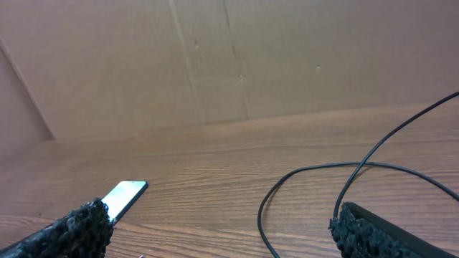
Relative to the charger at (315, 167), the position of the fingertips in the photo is lower.
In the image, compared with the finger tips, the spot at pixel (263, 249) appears lower.
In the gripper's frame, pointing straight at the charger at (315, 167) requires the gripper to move down.
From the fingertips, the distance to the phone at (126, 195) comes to 16 inches.
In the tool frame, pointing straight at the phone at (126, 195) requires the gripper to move down.
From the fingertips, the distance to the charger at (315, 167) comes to 13 inches.
